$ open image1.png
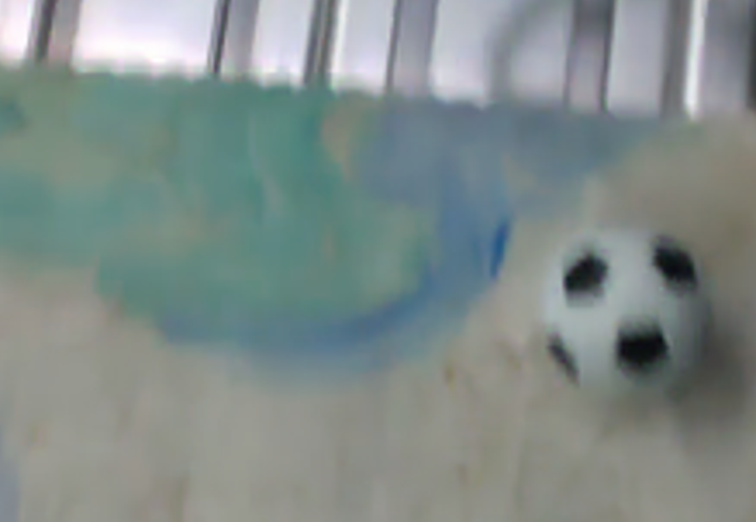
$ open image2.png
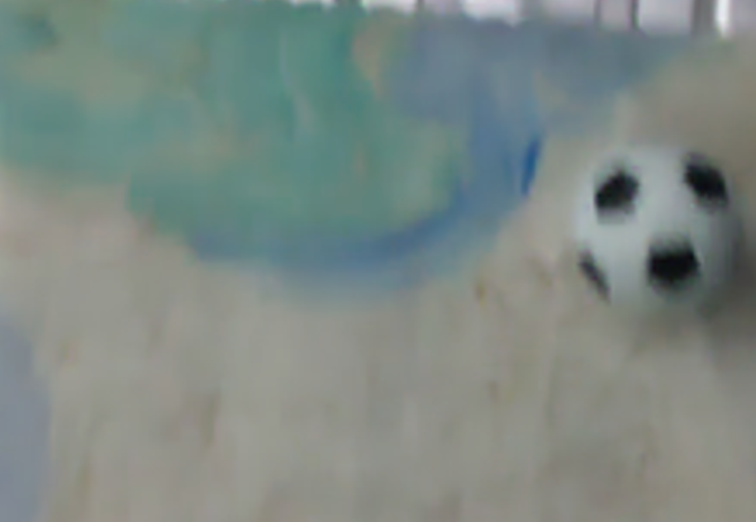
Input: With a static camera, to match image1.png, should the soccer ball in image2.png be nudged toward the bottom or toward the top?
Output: toward the bottom
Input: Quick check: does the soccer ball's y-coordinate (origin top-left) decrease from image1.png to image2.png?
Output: yes
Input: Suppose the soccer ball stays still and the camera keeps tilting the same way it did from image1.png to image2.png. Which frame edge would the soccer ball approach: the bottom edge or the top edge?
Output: the top edge
